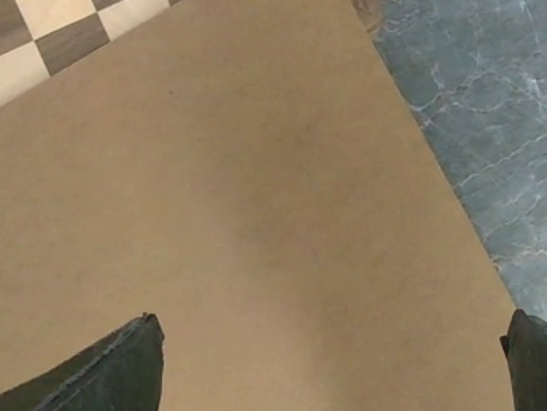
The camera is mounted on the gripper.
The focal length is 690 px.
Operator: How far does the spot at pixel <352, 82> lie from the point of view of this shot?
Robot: 308 mm
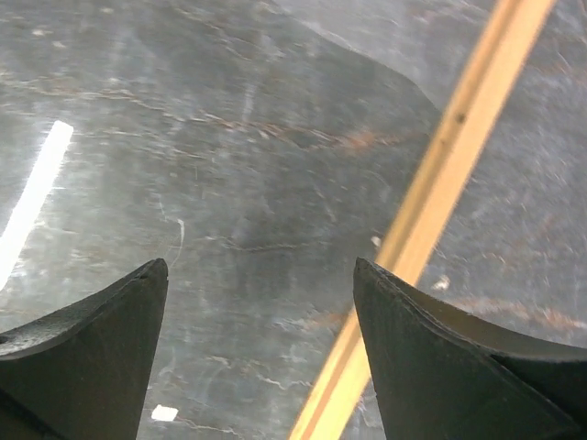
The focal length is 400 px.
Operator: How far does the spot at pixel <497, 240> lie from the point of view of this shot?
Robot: 238 mm
